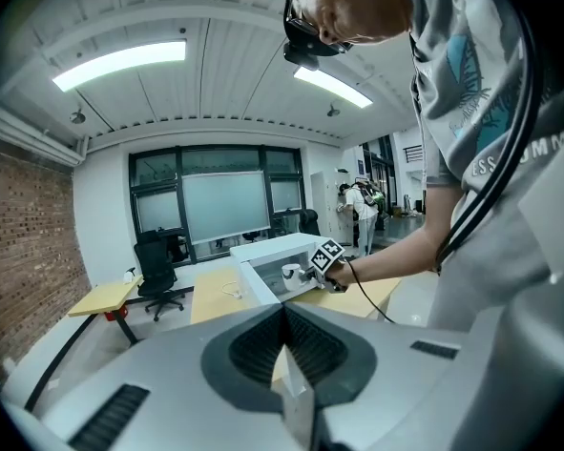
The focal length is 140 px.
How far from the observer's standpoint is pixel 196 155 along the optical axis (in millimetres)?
2505

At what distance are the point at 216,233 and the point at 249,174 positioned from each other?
4.740ft

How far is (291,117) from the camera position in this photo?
228.7cm

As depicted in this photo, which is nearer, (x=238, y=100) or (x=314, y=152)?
(x=238, y=100)

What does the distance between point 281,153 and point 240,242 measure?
2.303m

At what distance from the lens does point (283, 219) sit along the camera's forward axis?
133.83 inches

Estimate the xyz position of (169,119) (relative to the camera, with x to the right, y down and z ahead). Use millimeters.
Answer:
(-1917, -1823, 1772)

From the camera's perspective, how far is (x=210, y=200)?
2664 millimetres

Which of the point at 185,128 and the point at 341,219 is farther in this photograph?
the point at 341,219

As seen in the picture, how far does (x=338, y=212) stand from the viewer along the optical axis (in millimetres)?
3129

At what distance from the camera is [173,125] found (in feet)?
6.119

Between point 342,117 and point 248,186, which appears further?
point 248,186

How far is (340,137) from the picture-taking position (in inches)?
117.50

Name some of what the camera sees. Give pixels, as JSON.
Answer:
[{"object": "distant microwave", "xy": [265, 257]}]

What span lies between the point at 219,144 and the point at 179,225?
5.901ft

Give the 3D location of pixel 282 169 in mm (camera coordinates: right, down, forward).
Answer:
(-3, -1374, 3375)

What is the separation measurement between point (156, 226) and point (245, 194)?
1.879m

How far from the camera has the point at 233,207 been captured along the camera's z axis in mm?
2885
